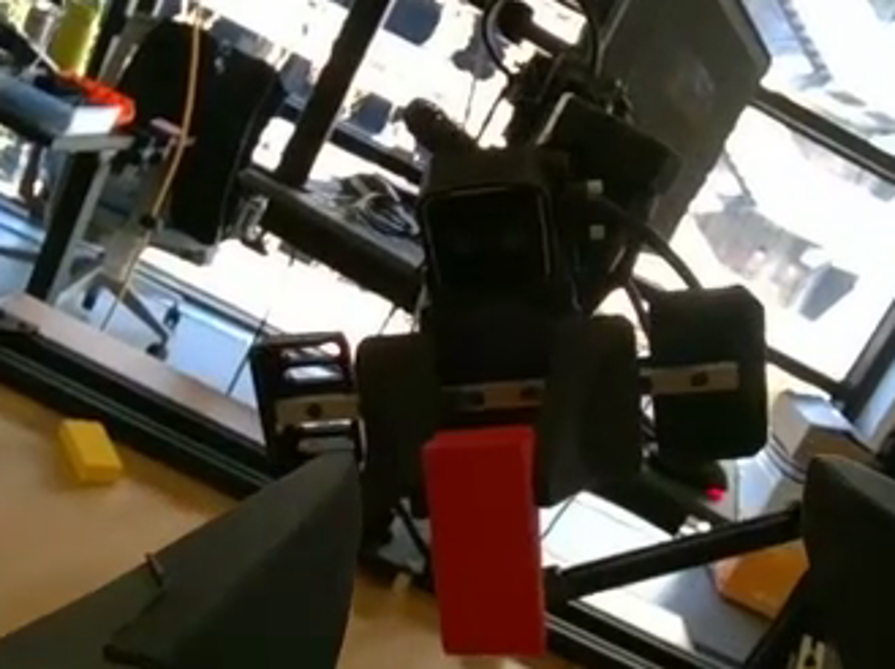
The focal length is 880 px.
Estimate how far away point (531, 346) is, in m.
0.34
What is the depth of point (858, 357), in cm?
371.6
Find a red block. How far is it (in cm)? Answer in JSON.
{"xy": [474, 460], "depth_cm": 28.8}
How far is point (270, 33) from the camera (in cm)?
332.7
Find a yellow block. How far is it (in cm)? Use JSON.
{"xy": [93, 463], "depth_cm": 64.5}
